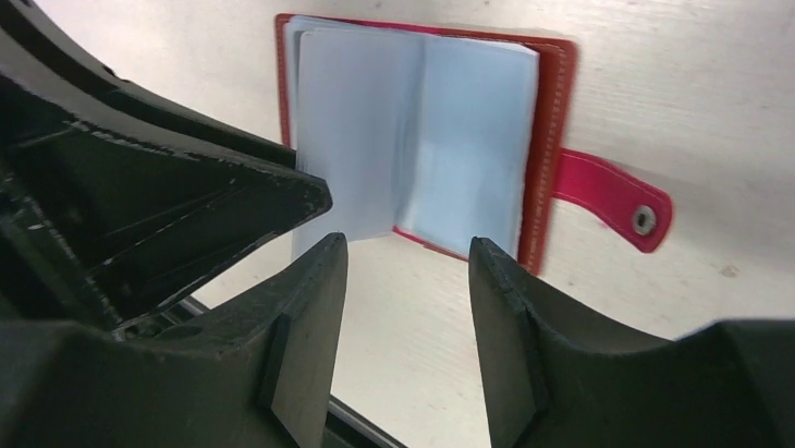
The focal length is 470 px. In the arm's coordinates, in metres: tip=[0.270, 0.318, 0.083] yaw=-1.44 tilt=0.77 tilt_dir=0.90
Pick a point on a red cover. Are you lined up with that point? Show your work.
Red cover: at (590, 183)
Going straight down, the gripper lands at: (494, 184)
Offset right in the image ~ 0.037 m
Offset up in the image ~ 0.007 m
Image right, in the arm's axes = (cos(yaw), sin(yaw)) = (cos(-1.44), sin(-1.44)) = (0.130, -0.991)
Image up, in the arm's axes = (-sin(yaw), cos(yaw)) = (0.991, 0.130)
Move = offset right * image right + offset up * image up = 0.037 * (0.130, -0.991) + 0.007 * (0.991, 0.130) = (0.012, -0.036) m
New position = tip + move = (0.270, 0.318) + (0.012, -0.036) = (0.282, 0.282) m
Length of the move = sqrt(0.012**2 + (-0.036)**2) = 0.038 m
Lined up (within 0.02 m)? 0.038 >= 0.02, so no
